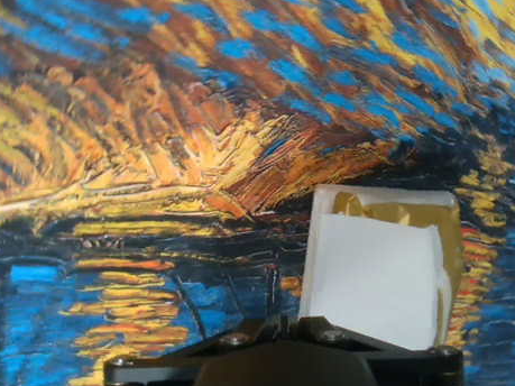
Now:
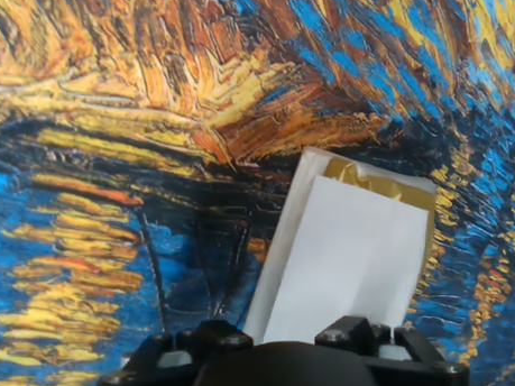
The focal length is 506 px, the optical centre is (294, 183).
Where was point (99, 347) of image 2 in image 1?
out of view
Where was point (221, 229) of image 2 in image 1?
[251, 275]
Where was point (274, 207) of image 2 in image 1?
[299, 245]
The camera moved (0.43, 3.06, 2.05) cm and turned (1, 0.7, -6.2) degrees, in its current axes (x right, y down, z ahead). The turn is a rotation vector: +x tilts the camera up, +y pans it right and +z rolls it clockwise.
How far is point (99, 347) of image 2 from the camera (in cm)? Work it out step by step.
Match in image 1: out of view, so can't triangulate
Estimated depth ≈ 24.5 cm
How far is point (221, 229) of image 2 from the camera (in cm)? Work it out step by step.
Match in image 1: (251, 275)
Lens distortion: small
With the camera's turn undone = (251, 275) rotated by (-1, -0.7, 6.2) degrees = (234, 279)
Shift in y = 279 - 229 = 50 px
Pixels from centre = 279 - 183 = 96 px
Depth = (focal length · move down - pixels from centre · move ahead) / shift = (506 · 3.06 - 96 · 2.05) / 50 = (1548.36 - 196.8) / 50 = 1351.56 / 50 = 27.0 cm
